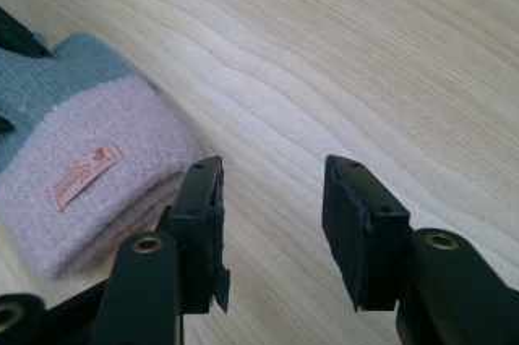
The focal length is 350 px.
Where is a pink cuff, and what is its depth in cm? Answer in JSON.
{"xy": [117, 115], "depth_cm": 15.9}
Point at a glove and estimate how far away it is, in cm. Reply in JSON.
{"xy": [93, 156], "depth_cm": 14.9}
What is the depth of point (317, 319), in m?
0.15
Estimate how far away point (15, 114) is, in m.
0.16
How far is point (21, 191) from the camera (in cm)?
15.0
